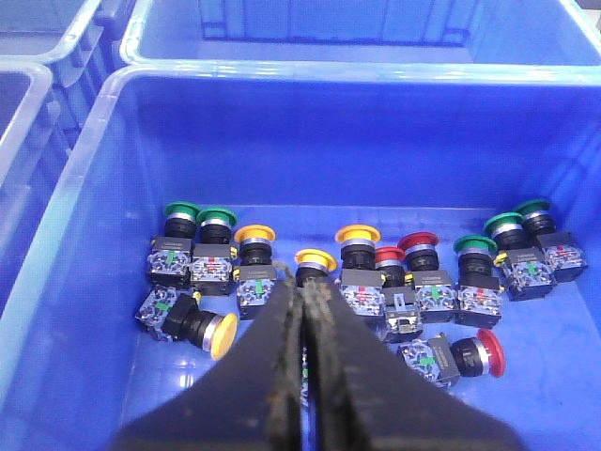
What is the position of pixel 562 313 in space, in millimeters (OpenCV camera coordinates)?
(233, 96, 418)

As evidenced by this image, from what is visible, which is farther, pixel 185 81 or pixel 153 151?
pixel 153 151

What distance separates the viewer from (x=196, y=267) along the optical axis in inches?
15.68

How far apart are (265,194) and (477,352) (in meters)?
0.236

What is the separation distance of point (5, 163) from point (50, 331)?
11.8cm

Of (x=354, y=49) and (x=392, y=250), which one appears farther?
(x=354, y=49)

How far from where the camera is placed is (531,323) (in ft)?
1.345

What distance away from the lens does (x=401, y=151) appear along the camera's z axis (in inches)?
16.60

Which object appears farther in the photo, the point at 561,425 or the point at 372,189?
the point at 372,189

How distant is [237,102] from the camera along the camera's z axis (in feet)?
1.235

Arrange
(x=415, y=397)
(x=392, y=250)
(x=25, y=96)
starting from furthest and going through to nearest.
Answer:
(x=392, y=250)
(x=25, y=96)
(x=415, y=397)

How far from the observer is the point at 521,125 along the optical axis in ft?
1.324

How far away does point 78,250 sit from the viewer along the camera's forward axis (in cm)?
27.9

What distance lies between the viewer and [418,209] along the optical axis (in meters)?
0.484

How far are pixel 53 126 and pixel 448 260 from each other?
0.362 metres

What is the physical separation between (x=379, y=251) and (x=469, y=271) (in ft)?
0.268

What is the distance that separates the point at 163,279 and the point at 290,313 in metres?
0.322

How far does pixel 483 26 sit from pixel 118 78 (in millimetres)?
491

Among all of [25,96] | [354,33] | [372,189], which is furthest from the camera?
[354,33]

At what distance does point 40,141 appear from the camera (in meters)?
0.341

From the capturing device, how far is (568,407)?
365 mm

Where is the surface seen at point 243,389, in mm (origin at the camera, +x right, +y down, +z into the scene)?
(-8, 25, 63)

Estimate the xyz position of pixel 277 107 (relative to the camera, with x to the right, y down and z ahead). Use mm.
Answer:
(-20, -81, 381)
